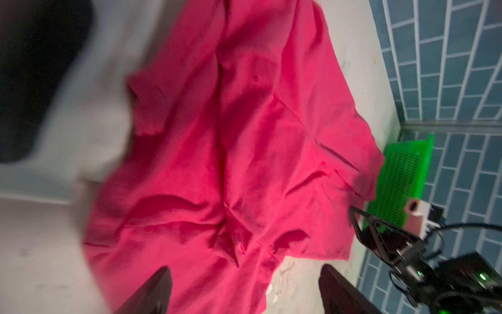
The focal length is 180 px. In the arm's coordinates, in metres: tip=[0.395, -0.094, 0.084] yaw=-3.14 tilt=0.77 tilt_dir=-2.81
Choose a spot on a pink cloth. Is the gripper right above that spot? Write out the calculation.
Pink cloth: pixel (230, 163)
Spot straight below the gripper: (187, 223)
Offset right in the image ~ 0.033 m
Offset up in the image ~ 0.044 m
Image right, in the arm's axes = (cos(yaw), sin(yaw)) = (cos(-3.14), sin(-3.14)) = (-1.000, -0.002)
Image up, in the arm's axes = (-sin(yaw), cos(yaw)) = (0.002, -1.000)
Move = offset right * image right + offset up * image up = 0.033 * (-1.000, -0.002) + 0.044 * (0.002, -1.000) = (-0.033, -0.044) m
New position = tip + move = (0.395, -0.094) + (-0.033, -0.044) = (0.362, -0.138) m
Length of the move = sqrt((-0.033)**2 + (-0.044)**2) = 0.055 m
Lined up (within 0.02 m)? 0.055 >= 0.02, so no
